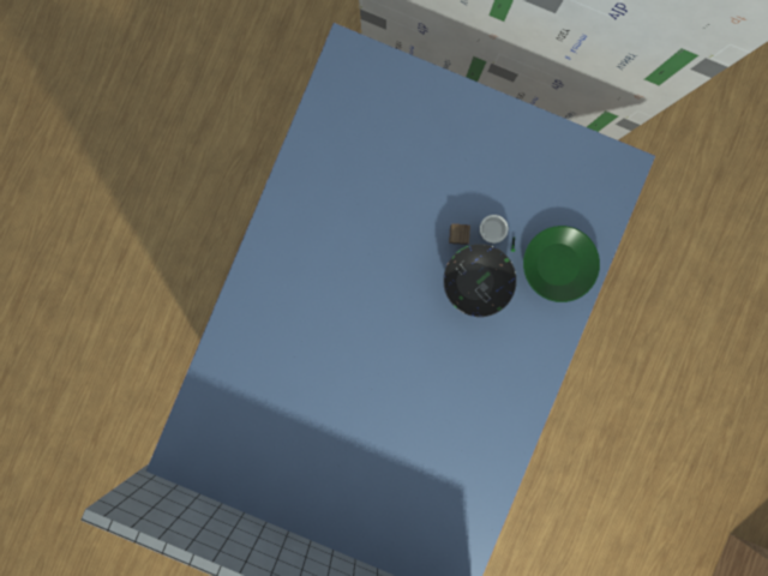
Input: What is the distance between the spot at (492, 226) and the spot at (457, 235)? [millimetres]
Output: 84 mm.
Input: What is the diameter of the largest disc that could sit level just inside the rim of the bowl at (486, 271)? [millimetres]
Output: 136 mm.
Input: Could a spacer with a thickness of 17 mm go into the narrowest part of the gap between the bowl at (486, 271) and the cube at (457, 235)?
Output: No.
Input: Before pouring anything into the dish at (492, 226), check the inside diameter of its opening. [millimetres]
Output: 47 mm.
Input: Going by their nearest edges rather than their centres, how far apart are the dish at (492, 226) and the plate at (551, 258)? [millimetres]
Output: 46 mm.
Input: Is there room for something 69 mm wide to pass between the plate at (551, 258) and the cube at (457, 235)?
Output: Yes.
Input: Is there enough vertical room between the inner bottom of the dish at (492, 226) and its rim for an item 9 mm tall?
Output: Yes.
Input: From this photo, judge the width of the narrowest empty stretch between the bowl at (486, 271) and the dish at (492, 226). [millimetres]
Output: 22 mm.
